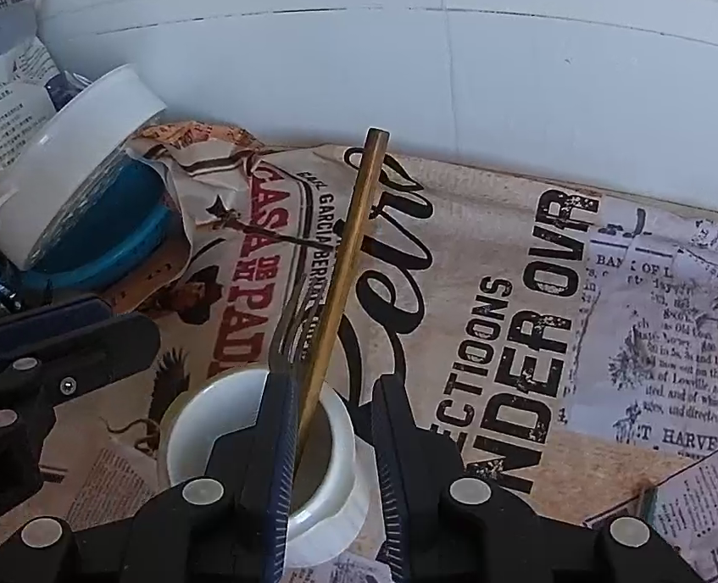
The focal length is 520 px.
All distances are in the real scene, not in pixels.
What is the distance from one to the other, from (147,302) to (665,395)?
395 millimetres

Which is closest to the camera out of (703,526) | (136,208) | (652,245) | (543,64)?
(703,526)

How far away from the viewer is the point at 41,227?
0.310 meters

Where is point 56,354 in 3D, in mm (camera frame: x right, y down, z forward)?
(-81, 18, 124)

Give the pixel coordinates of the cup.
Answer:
[334,518]

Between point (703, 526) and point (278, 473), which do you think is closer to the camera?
point (278, 473)

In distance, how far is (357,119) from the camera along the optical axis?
38.7cm

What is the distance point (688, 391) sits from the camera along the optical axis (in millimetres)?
286

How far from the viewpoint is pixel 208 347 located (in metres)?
0.374

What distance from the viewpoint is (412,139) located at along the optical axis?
1.256 ft

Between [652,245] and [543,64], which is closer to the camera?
[543,64]

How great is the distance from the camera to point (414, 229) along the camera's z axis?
41.1cm

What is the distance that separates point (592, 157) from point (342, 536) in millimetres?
290

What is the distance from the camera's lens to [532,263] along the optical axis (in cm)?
37.2

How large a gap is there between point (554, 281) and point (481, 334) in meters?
0.070

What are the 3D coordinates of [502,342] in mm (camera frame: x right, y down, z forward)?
(95, 34, 338)

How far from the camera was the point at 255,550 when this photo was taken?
6.3 cm

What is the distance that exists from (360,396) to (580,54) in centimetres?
25.7
